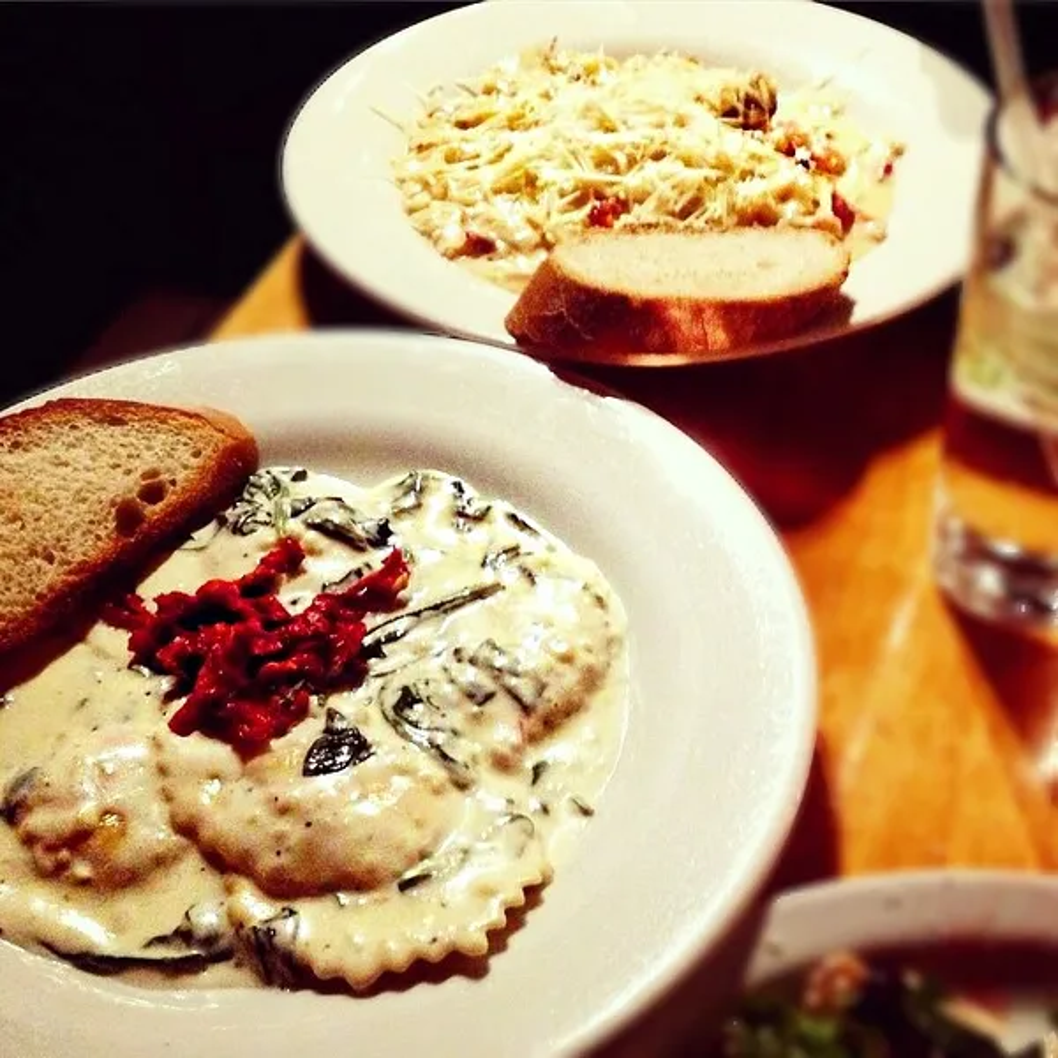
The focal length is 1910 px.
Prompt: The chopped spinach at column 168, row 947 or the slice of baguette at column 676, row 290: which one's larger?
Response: The slice of baguette

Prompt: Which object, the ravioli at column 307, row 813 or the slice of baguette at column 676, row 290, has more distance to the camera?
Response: The slice of baguette

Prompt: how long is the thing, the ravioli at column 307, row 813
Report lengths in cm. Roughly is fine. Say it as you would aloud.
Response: Seven centimetres

